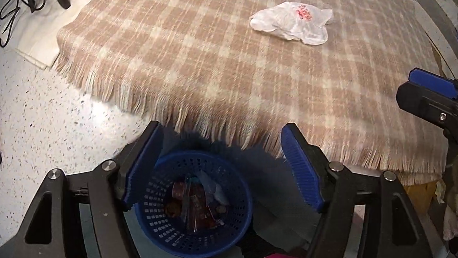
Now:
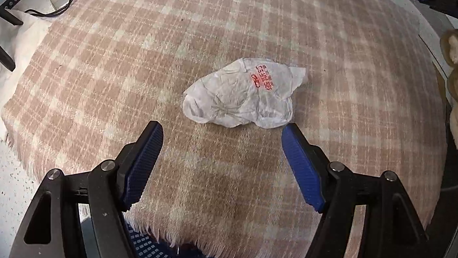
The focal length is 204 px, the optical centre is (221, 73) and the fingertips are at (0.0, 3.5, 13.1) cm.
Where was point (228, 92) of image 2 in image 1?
[282, 18]
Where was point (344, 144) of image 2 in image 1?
[366, 65]
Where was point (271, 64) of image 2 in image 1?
[309, 5]
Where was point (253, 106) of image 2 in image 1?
[300, 29]
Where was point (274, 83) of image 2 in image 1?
[312, 16]
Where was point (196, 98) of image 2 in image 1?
[260, 20]
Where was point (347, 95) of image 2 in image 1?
[362, 37]
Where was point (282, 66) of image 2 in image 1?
[316, 8]
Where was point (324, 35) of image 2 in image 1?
out of view
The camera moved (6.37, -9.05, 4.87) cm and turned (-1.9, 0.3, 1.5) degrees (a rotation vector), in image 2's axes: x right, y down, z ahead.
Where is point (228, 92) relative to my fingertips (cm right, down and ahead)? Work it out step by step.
Same point in image 1: (282, 18)
Lens distortion: small
Corrected for the turn = (282, 18) rotated by (1.9, -0.3, -1.5) degrees = (280, 9)
Disparity in y = 9 - 92 = -83 px
Pixels from centre = 9 - 73 = -64 px
Depth = (focal length * move down - pixels from centre * move ahead) / disparity = (204 * (-9.05) - (-64) * 4.87) / (-83) = (-1846.2 - (-311.68)) / (-83) = -1534.52 / (-83) = 18.5 cm
Right of the camera = (x - centre x) * depth / focal length = (228 - 221) * 18.5 / 204 = 0.6 cm
Down from the camera = (y - centre y) * depth / focal length = (92 - 73) * 18.5 / 204 = 1.7 cm
From the fingertips = (right, down, depth) - fingertips = (0.6, 1.7, 18.5) - (0.0, 3.5, 13.1) = (0.6, -1.8, 5.4) cm
Would the fingertips close on that exact spot? no
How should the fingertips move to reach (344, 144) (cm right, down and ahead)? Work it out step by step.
Same point in image 1: (366, 65)
Lens distortion: too large to triangulate
Depth: about 16.3 cm
Right of the camera: about 12.1 cm
Down from the camera: about 6.9 cm
From the fingertips = (right, down, depth) - fingertips = (12.1, 6.9, 16.3) - (0.0, 3.5, 13.1) = (12.1, 3.4, 3.2) cm
Would the fingertips close on that exact spot? no
